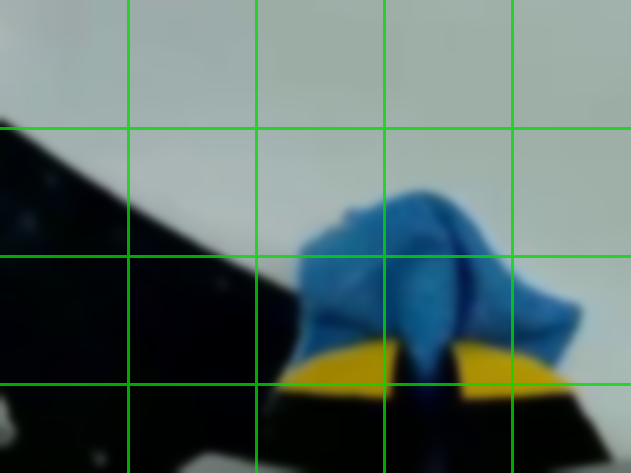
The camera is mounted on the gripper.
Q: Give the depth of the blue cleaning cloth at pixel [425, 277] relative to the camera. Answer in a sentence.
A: The estimated depth of the blue cleaning cloth at pixel [425, 277] from the camera is 0.115 m.
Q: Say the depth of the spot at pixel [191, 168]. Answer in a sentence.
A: Measured from the camera, the spot at pixel [191, 168] is 0.170 m away.
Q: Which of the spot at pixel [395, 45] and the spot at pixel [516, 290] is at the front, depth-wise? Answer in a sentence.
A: The nearer to the camera, of the spot at pixel [395, 45] and the spot at pixel [516, 290], is the spot at pixel [516, 290].
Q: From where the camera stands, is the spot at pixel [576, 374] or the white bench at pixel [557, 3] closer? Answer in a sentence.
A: From the camera's viewpoint, the closer of the spot at pixel [576, 374] and the white bench at pixel [557, 3] is the spot at pixel [576, 374].
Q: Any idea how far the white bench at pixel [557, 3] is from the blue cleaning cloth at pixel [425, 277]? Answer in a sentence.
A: Between the white bench at pixel [557, 3] and the blue cleaning cloth at pixel [425, 277], the distance is 0.132 m.
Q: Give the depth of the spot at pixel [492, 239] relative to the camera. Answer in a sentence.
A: The depth of the spot at pixel [492, 239] is 0.143 m.
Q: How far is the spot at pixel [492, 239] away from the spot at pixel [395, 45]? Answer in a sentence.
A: The Euclidean distance from the spot at pixel [492, 239] to the spot at pixel [395, 45] measures 0.081 m.
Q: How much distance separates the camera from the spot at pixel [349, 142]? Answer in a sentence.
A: The spot at pixel [349, 142] is at a depth of 0.161 m.
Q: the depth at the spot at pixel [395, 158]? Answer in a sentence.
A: The spot at pixel [395, 158] has a depth from the camera of 0.157 m.
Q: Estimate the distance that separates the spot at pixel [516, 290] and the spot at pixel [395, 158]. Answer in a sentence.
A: The vector from the spot at pixel [516, 290] to the spot at pixel [395, 158] has a length of 0.064 m.
